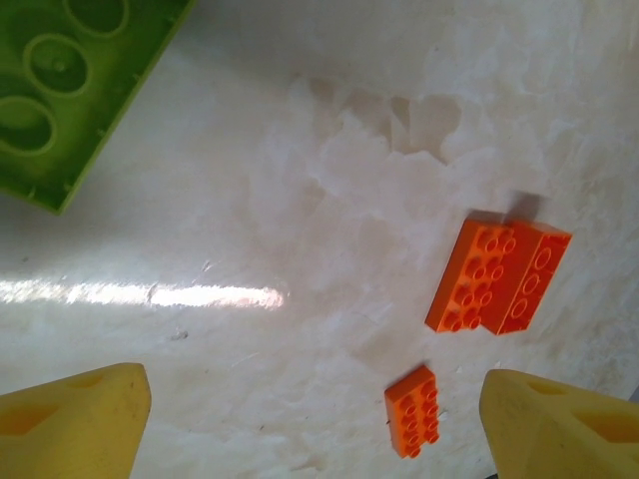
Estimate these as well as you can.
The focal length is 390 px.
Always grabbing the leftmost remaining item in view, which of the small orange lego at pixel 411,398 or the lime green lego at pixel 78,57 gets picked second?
the small orange lego
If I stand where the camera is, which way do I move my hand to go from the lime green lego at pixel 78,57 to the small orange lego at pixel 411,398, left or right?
right
